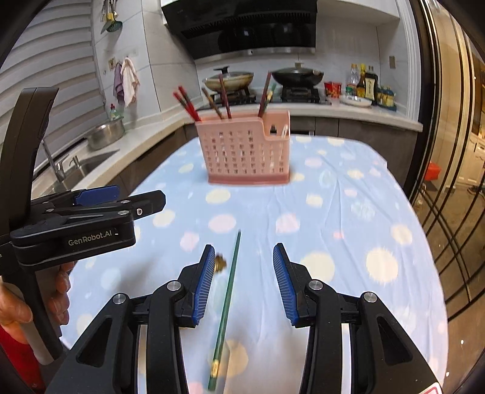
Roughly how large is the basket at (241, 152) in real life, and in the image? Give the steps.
True size ≈ 18.0 cm
Edges: (201, 149), (289, 147)
Size in the image = √((289 − 201)² + (149 − 147)²) = 88 px
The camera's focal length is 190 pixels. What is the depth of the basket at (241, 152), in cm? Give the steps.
Depth = focal length × true size / size in the image = 190 × 18.0 / 88 = 38.9 cm
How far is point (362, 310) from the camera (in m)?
0.058
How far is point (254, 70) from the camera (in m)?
1.142
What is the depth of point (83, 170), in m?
0.704
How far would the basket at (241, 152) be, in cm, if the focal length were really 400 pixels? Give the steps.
Depth = focal length × true size / size in the image = 400 × 18.0 / 88 = 81.8 cm
